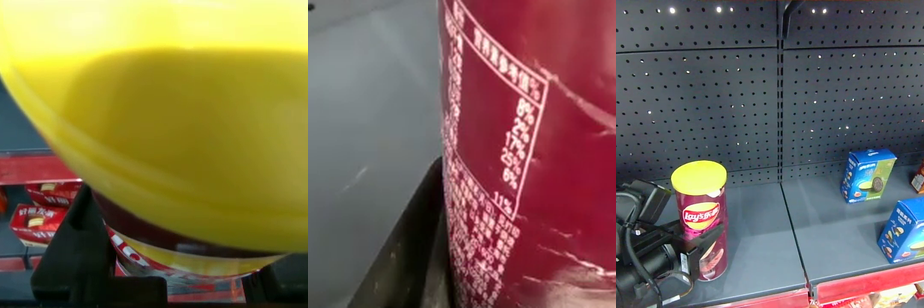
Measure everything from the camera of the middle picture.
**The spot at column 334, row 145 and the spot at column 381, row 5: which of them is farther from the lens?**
spot at column 381, row 5

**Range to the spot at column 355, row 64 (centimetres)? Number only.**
30.8

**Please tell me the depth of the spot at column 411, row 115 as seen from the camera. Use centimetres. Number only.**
28.9

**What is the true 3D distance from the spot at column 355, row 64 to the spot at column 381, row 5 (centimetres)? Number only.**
5.2

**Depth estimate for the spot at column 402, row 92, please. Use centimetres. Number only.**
29.8

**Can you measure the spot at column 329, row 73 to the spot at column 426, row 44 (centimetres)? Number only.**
6.1

